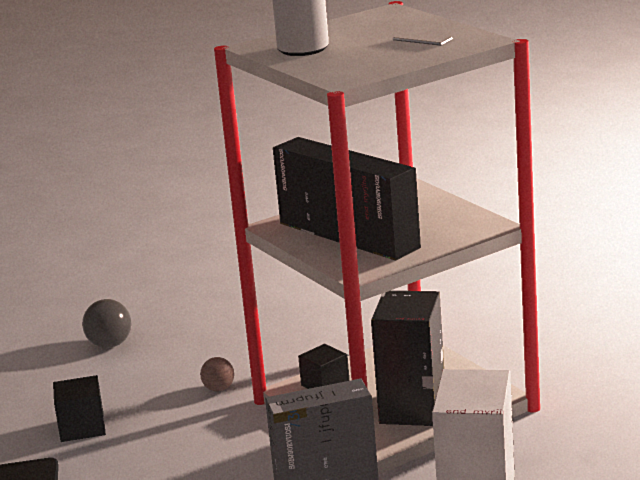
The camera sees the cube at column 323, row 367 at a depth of 5.8 feet.
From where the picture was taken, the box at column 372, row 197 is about 5.3 feet away.
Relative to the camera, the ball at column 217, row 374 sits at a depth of 6.0 feet.
